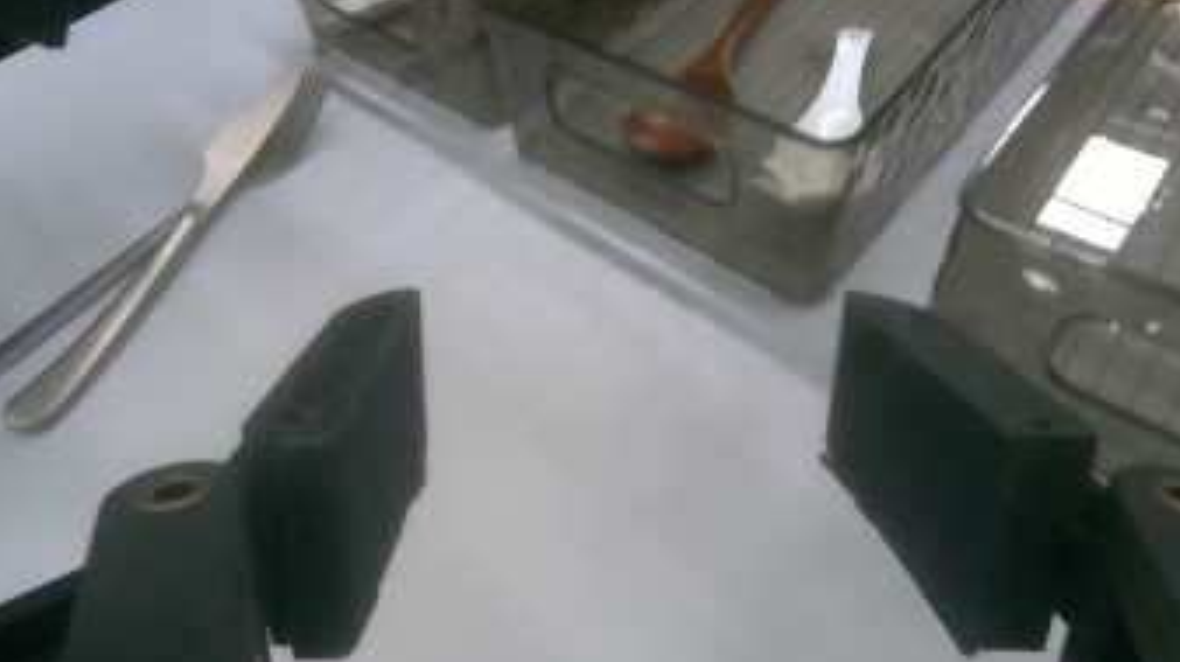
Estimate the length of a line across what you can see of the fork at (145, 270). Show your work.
Actual size ≈ 21.0 cm
Endpoints: (13, 426), (320, 66)
Size in the image = √((320 - 13)² + (426 - 66)²) = 473 px
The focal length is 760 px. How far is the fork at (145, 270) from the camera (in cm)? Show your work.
Depth = focal length · actual size / size in the image = 760 · 21.0 / 473 = 33.7 cm
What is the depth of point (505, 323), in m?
0.283
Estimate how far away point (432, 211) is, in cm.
32.6
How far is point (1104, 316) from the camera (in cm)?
18.1
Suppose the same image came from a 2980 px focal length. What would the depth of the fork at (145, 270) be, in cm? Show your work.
Depth = focal length · actual size / size in the image = 2980 · 21.0 / 473 = 132.3 cm
